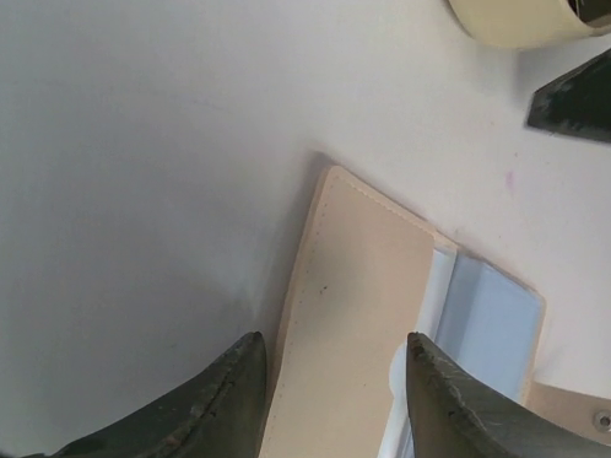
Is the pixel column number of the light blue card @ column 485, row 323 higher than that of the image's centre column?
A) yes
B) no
A
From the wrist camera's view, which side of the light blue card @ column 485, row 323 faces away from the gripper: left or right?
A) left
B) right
B
